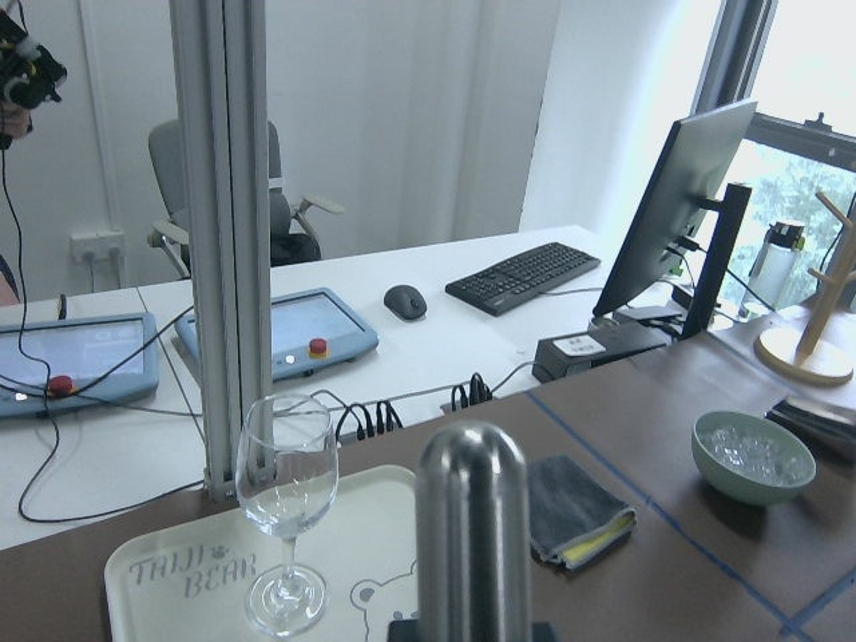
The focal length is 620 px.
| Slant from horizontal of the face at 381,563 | 1 deg |
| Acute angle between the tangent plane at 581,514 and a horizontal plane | 2 deg |
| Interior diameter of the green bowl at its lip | 126 millimetres |
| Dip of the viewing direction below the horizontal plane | 30 deg |
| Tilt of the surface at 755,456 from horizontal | 9 deg |
